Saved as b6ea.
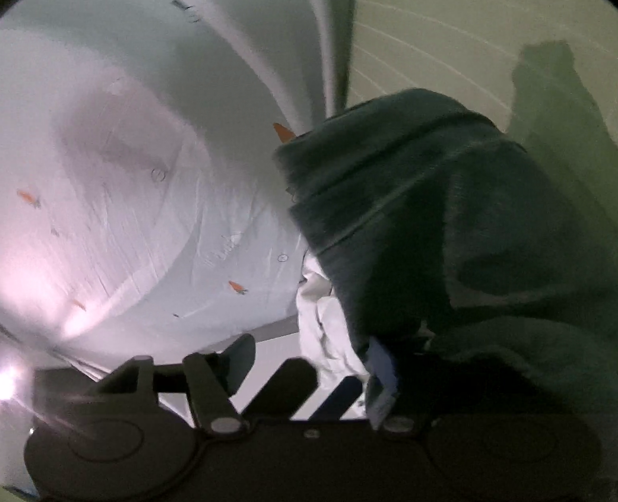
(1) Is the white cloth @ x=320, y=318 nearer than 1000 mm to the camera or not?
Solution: Yes
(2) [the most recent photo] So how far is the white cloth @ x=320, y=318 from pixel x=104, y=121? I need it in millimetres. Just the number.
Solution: 595
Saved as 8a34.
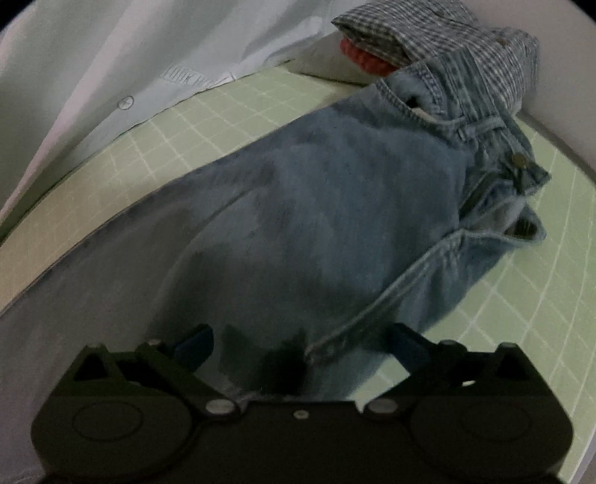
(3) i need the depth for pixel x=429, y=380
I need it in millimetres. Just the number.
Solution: 64
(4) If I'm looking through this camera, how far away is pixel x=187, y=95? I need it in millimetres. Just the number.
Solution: 349
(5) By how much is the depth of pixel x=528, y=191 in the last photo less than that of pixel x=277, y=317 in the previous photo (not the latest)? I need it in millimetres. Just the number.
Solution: 804
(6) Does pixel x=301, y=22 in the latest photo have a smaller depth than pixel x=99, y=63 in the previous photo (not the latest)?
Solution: No
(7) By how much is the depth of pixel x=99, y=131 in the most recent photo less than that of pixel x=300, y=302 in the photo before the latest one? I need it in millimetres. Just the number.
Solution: 403
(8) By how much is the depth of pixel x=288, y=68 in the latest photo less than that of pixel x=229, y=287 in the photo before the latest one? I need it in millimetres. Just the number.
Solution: 418
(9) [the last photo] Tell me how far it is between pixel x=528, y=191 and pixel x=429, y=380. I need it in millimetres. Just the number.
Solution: 221
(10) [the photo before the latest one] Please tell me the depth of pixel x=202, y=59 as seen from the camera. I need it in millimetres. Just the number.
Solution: 347
